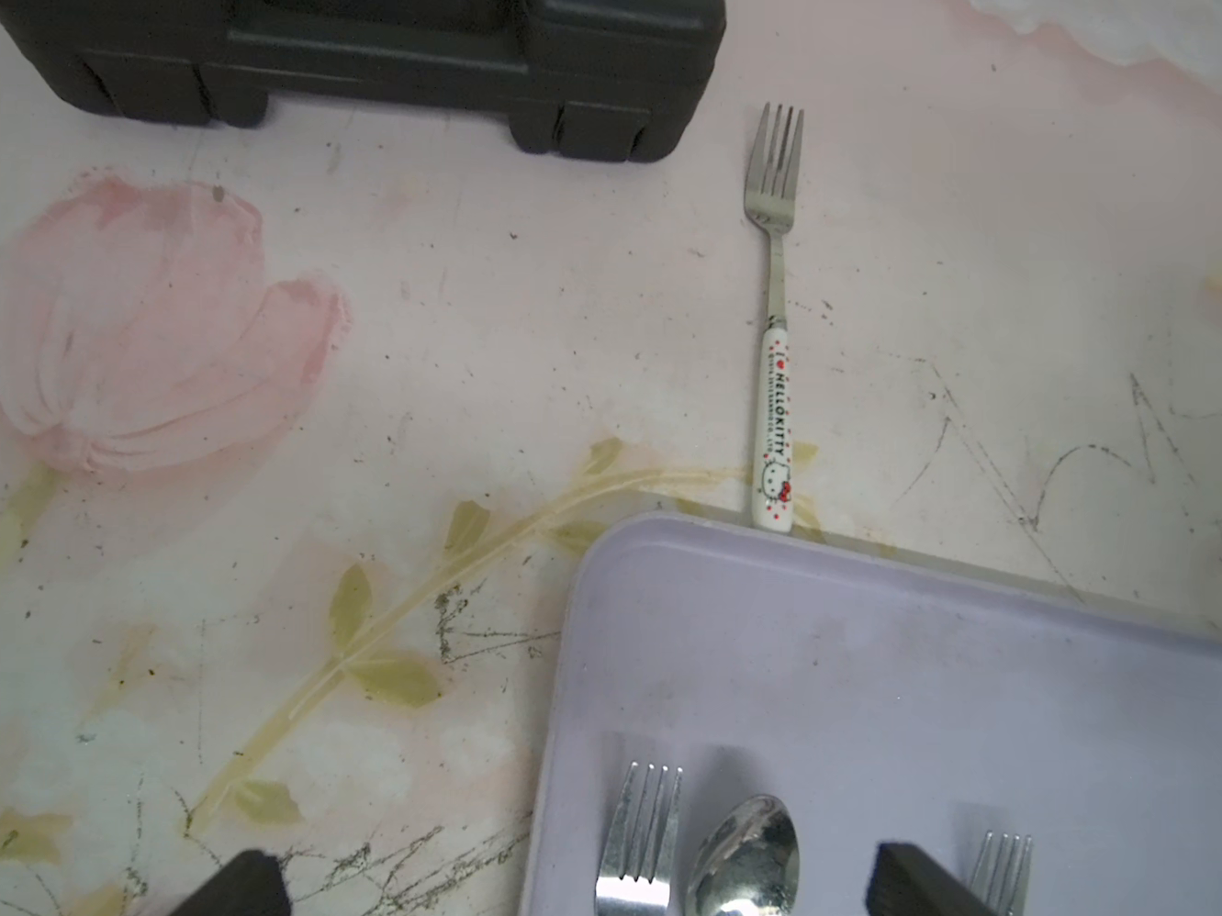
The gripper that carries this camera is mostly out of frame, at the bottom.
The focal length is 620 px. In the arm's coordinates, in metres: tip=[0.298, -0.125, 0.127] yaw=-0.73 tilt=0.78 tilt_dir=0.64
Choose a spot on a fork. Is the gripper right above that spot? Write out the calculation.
Fork: at (768, 200)
Spot straight below the gripper: (515, 803)
Offset right in the image ≈ 0.106 m
Offset up in the image ≈ 0.233 m
Image right, in the arm's axes = (cos(yaw), sin(yaw)) = (cos(-0.73), sin(-0.73)) = (0.745, -0.667)
Image up, in the arm's axes = (-sin(yaw), cos(yaw)) = (0.667, 0.745)
Move = offset right · image right + offset up · image up = 0.106 · (0.745, -0.667) + 0.233 · (0.667, 0.745) = (0.234, 0.103) m
New position = tip + move = (0.298, -0.125) + (0.234, 0.103) = (0.532, -0.022) m
Distance to move = √(0.234² + 0.103²) = 0.256 m
Lined up (within 0.02 m)? 0.256 ≥ 0.02, so no
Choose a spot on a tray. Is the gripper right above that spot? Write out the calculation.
Tray: at (1204, 774)
Spot straight below the gripper: (515, 803)
Offset right in the image ≈ 0.276 m
Offset up in the image ≈ 0.004 m
Image right, in the arm's axes = (cos(yaw), sin(yaw)) = (cos(-0.73), sin(-0.73)) = (0.745, -0.667)
Image up, in the arm's axes = (-sin(yaw), cos(yaw)) = (0.667, 0.745)
Move = offset right · image right + offset up · image up = 0.276 · (0.745, -0.667) + 0.004 · (0.667, 0.745) = (0.208, -0.181) m
New position = tip + move = (0.298, -0.125) + (0.208, -0.181) = (0.506, -0.306) m
Distance to move = √(0.208² + (-0.181)²) = 0.276 m
Lined up (within 0.02 m)? 0.276 ≥ 0.02, so no
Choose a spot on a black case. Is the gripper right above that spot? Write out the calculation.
Black case: at (591, 71)
Spot straight below the gripper: (515, 803)
Offset right in the image ≈ 0.016 m
Offset up in the image ≈ 0.228 m
Image right, in the arm's axes = (cos(yaw), sin(yaw)) = (cos(-0.73), sin(-0.73)) = (0.745, -0.667)
Image up, in the arm's axes = (-sin(yaw), cos(yaw)) = (0.667, 0.745)
Move = offset right · image right + offset up · image up = 0.016 · (0.745, -0.667) + 0.228 · (0.667, 0.745) = (0.164, 0.159) m
New position = tip + move = (0.298, -0.125) + (0.164, 0.159) = (0.462, 0.034) m
Distance to move = √(0.164² + 0.159²) = 0.228 m
Lined up (within 0.02 m)? 0.228 ≥ 0.02, so no
